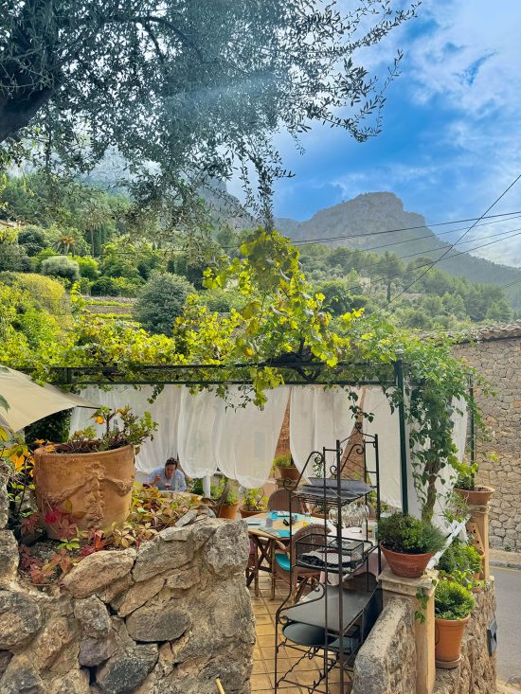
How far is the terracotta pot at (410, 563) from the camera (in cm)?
323.2
